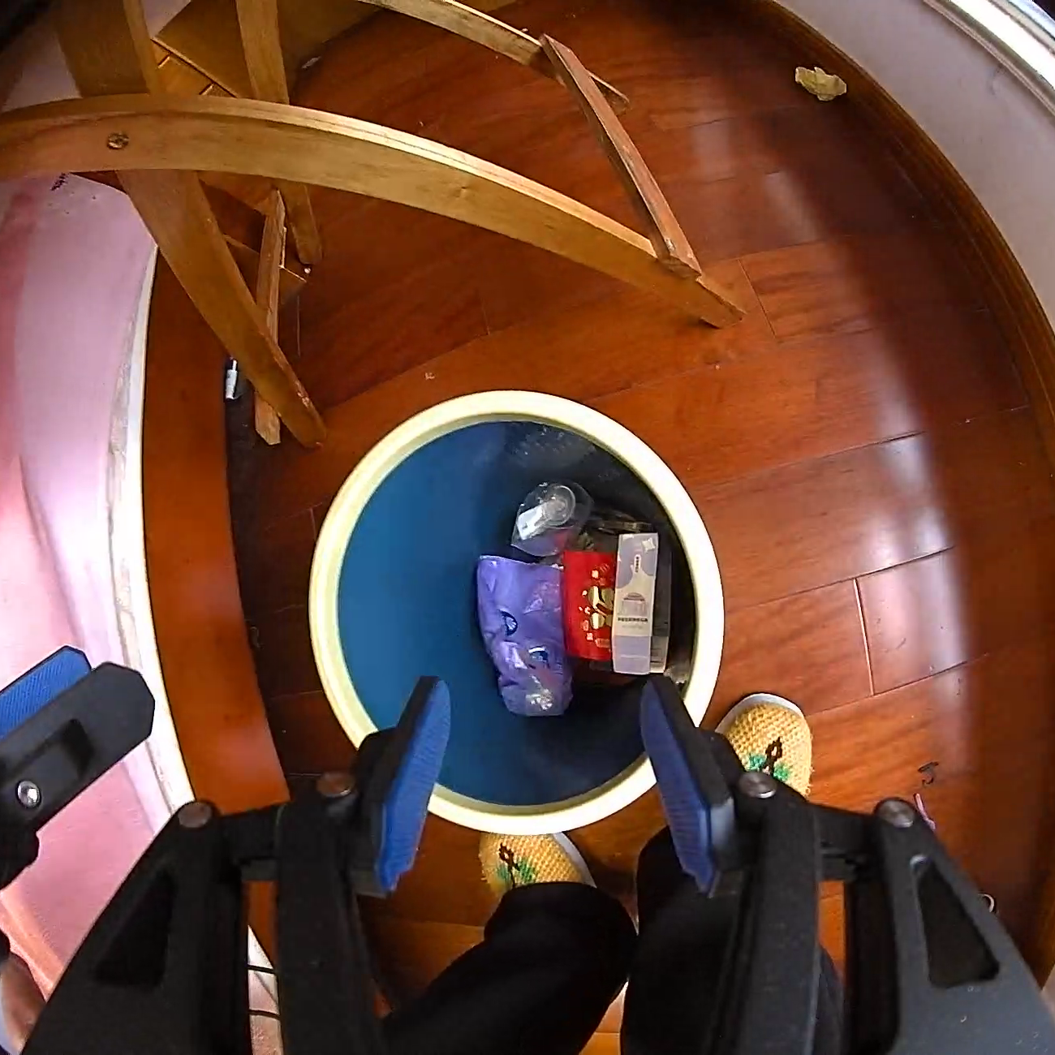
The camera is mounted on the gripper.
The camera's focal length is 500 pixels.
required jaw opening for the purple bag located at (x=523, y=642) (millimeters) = 67
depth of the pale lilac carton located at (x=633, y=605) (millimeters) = 389
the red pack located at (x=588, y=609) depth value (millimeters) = 407
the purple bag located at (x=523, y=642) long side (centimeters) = 13.5
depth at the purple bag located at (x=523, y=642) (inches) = 15.8
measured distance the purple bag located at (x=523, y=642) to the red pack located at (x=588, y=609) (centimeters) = 6.0
